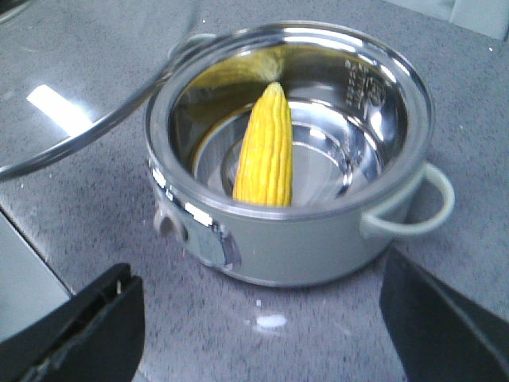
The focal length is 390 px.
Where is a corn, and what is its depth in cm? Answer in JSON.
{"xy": [264, 173], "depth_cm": 33.9}
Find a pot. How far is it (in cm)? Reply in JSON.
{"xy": [361, 107], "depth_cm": 39.4}
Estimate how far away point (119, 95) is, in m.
0.566
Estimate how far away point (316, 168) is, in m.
0.404
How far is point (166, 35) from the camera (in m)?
0.654
